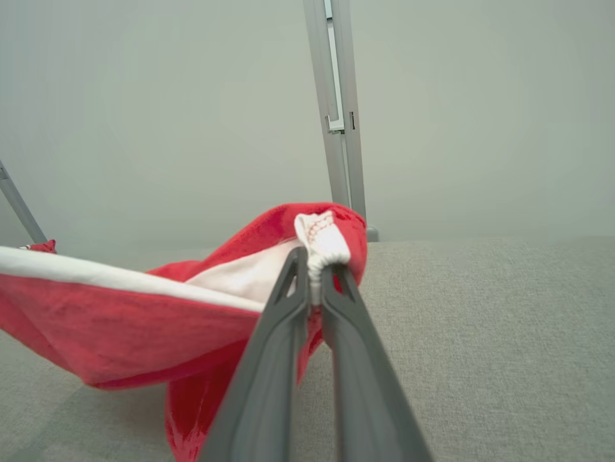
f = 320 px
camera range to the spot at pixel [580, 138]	22.1 inches
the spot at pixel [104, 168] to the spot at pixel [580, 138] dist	41.9 inches
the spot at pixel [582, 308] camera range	11.2 inches
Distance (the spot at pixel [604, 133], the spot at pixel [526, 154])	4.9 inches
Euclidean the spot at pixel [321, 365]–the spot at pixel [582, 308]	9.6 inches
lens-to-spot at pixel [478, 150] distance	24.1 inches
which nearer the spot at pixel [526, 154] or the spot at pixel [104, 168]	the spot at pixel [526, 154]
